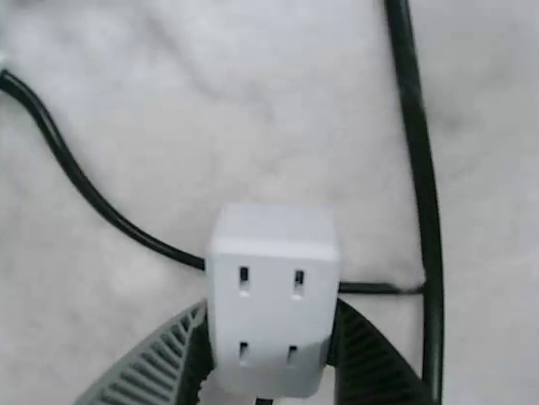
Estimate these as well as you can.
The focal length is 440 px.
### I need the width of the white outlet block. Report lengths in cm. Just the number.
2.9

### What is the maximum extent of the white outlet block in cm? Just the number.
4.8

